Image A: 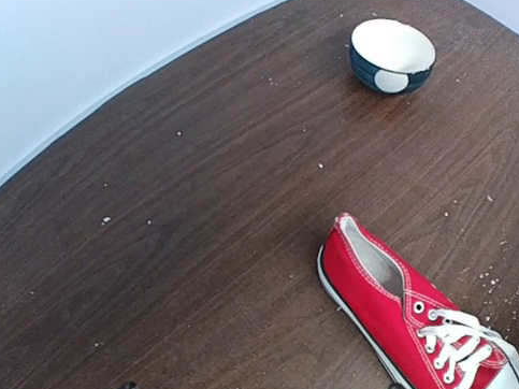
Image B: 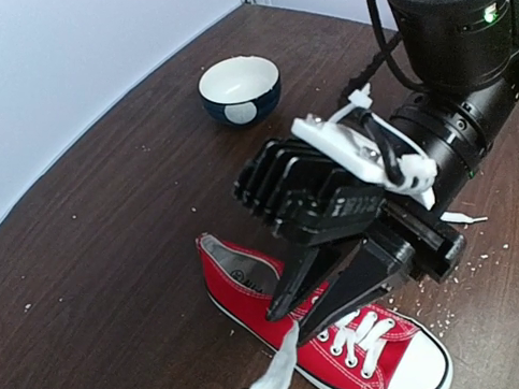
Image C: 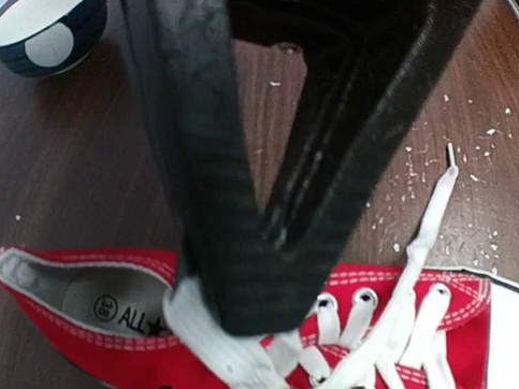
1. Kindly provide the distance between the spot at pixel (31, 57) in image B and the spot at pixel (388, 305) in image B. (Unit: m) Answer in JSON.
{"value_m": 0.59}
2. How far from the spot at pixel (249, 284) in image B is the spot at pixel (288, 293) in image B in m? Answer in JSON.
{"value_m": 0.11}
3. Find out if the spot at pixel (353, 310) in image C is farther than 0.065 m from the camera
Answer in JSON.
{"value": true}
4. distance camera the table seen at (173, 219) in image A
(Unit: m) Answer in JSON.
{"value_m": 0.38}
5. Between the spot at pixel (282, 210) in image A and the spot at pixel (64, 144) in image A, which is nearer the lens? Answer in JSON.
{"value": "spot at pixel (282, 210) in image A"}
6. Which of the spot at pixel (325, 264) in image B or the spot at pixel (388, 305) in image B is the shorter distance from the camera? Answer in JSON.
{"value": "spot at pixel (325, 264) in image B"}
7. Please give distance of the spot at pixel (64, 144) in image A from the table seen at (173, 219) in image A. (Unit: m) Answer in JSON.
{"value_m": 0.22}
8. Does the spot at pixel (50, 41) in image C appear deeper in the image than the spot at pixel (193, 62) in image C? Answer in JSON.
{"value": true}
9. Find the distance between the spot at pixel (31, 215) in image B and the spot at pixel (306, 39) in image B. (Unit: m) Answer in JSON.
{"value_m": 0.56}
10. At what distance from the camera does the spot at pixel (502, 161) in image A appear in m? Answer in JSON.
{"value_m": 0.39}
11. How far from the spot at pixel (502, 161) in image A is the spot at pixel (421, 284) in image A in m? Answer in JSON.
{"value_m": 0.24}
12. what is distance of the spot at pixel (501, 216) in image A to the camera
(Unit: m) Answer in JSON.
{"value_m": 0.35}
